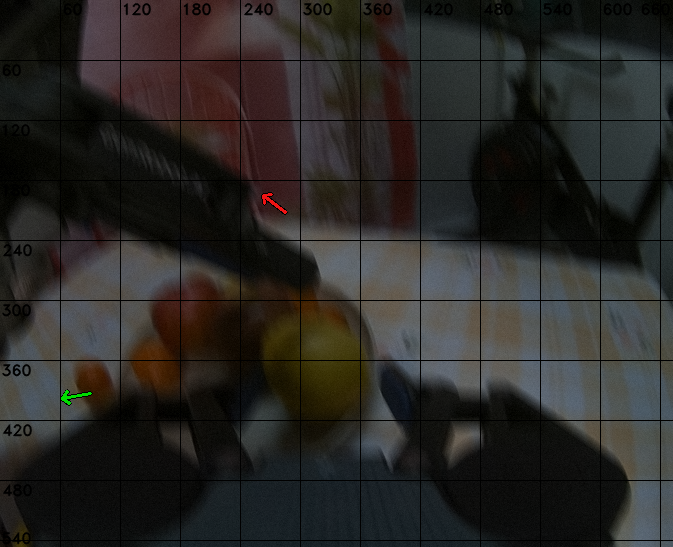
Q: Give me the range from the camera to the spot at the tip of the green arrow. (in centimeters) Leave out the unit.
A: 21.6
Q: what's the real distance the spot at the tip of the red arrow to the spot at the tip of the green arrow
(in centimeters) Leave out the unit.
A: 65.4
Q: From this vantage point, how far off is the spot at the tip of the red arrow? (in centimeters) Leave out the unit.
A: 75.8
